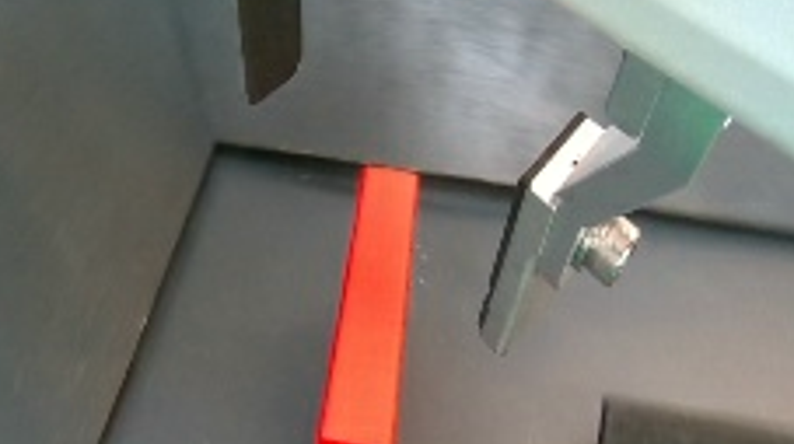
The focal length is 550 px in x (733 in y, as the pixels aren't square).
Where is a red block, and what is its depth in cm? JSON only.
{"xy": [362, 414], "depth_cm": 17.7}
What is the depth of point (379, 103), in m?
0.32
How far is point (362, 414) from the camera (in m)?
0.18
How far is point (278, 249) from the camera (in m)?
0.30
